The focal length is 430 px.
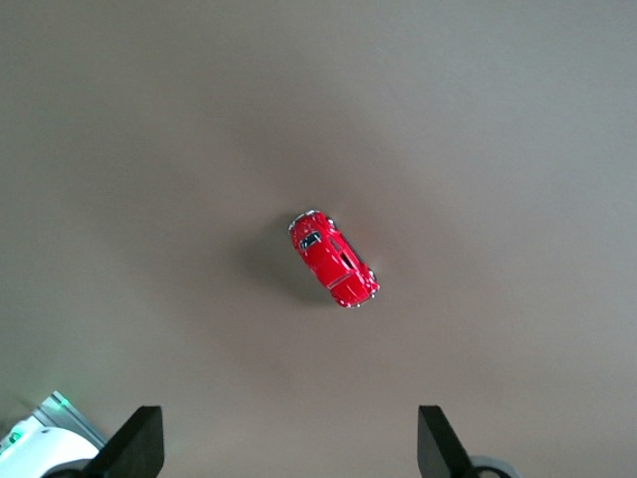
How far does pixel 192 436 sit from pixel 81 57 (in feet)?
1.544

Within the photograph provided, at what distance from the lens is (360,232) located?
441 mm

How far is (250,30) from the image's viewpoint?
40.0 centimetres

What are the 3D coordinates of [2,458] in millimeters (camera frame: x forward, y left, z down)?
(551, 410, 286)

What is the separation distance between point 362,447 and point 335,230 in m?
0.281

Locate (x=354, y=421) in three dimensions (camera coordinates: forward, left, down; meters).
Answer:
(0.513, -0.044, 0.220)

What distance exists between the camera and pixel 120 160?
0.465 m

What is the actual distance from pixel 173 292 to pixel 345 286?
0.210 meters

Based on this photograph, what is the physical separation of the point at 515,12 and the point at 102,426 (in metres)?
0.688

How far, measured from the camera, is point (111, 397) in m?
0.575

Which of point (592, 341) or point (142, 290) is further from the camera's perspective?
point (142, 290)

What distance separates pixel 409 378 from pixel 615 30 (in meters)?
0.374

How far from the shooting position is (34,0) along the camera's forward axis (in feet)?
1.404

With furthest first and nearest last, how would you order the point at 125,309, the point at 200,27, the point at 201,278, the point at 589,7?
1. the point at 125,309
2. the point at 201,278
3. the point at 200,27
4. the point at 589,7

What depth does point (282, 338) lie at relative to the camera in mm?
497

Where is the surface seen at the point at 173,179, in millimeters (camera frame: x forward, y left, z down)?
(460, 153, -63)

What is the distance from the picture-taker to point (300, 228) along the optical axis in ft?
1.412

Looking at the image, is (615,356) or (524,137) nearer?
(524,137)

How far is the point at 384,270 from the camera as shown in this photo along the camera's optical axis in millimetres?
448

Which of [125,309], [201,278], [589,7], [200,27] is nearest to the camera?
[589,7]

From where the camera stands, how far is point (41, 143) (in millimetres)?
475

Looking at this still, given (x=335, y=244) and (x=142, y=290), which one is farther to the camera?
(x=142, y=290)

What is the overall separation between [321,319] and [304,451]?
0.192 metres
